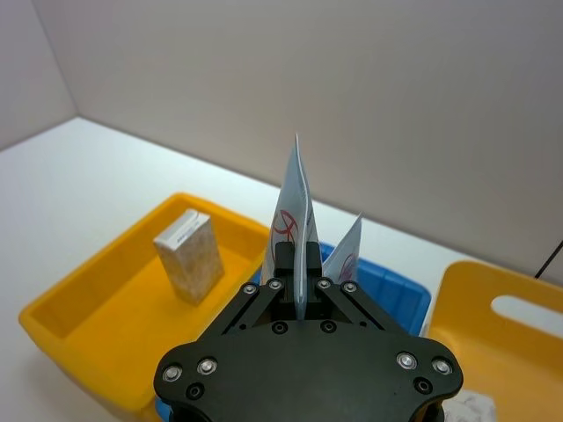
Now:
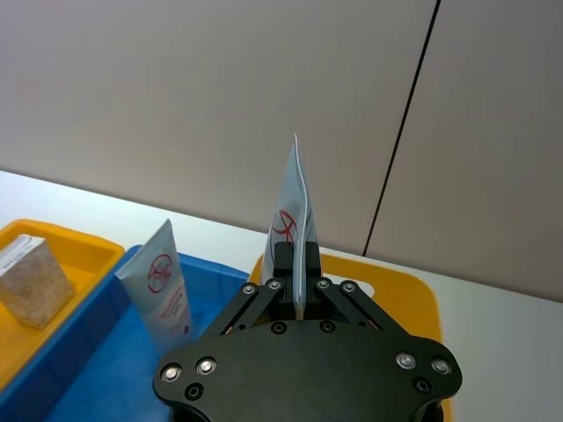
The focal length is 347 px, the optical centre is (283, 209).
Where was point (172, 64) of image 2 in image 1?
[356, 38]
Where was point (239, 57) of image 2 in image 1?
[445, 29]
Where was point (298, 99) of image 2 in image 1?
[512, 82]
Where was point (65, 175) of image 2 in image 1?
[210, 152]
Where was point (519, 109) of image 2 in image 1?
out of view
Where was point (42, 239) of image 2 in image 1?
[207, 217]
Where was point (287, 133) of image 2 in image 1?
[482, 123]
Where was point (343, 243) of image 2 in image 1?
[517, 260]
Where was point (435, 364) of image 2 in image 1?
on the gripper
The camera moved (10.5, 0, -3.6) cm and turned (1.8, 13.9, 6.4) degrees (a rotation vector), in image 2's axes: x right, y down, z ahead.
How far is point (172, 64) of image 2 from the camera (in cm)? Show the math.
In image 1: (356, 38)
Lens distortion: small
Corrected for the turn = (356, 38) rotated by (-1.8, -13.9, -6.4) degrees = (252, 51)
Parallax in x = 252 - 172 = 80 px
Pixels from centre = 252 - 283 = -31 px
Depth = (focal length × move right - pixels from centre × move ahead) / parallax = (347 × 10.5 - (-31) × (-3.6)) / 80 = (3643.5 - 111.6) / 80 = 3531.9 / 80 = 44.1 cm
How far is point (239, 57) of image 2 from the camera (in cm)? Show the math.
In image 1: (445, 29)
Lens distortion: small
Corrected for the turn = (445, 29) rotated by (-1.8, -13.9, -6.4) degrees = (332, 44)
Parallax in x = 332 - 239 = 93 px
Pixels from centre = 332 - 283 = 49 px
Depth = (focal length × move right - pixels from centre × move ahead) / parallax = (347 × 10.5 - 49 × (-3.6)) / 93 = (3643.5 - (-176.4)) / 93 = 3819.9 / 93 = 41.1 cm
